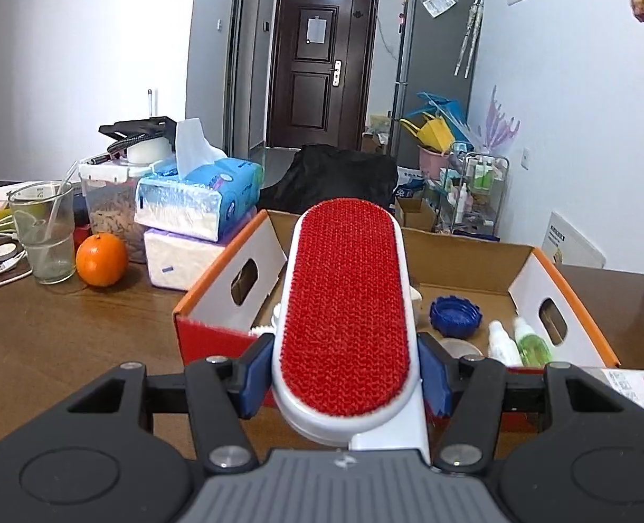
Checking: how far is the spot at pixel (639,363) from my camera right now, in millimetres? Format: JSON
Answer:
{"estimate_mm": 328}
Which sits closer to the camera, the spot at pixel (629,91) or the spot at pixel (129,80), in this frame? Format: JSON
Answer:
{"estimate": "spot at pixel (629,91)"}
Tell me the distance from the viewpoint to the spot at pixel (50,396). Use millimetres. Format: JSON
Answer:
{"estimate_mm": 254}
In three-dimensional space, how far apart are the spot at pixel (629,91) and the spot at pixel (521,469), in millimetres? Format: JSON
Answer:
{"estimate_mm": 1317}
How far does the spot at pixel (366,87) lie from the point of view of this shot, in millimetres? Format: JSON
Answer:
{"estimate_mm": 4272}
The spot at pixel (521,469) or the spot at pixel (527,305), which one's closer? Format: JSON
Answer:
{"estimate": "spot at pixel (521,469)"}
